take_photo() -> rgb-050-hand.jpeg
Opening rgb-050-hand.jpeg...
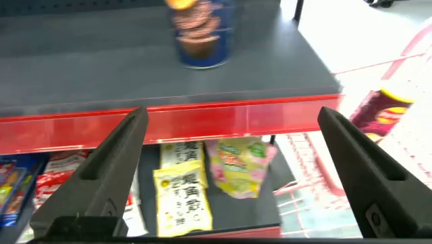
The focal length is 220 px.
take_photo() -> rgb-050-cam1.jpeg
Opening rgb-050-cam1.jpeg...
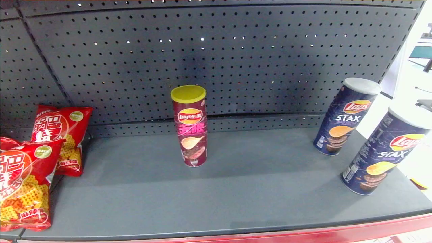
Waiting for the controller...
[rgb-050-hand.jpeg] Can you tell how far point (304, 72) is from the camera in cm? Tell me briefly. 25.0 cm from the camera.
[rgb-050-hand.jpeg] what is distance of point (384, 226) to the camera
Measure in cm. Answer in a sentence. I'd say 7.1 cm.
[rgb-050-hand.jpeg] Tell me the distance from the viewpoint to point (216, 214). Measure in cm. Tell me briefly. 52.8 cm from the camera.
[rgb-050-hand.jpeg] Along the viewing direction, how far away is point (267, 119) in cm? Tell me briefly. Close to 24.6 cm.
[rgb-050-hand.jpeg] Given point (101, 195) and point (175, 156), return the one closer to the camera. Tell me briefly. Point (101, 195), by the look of it.
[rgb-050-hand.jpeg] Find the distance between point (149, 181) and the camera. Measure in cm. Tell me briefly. About 56.2 cm.
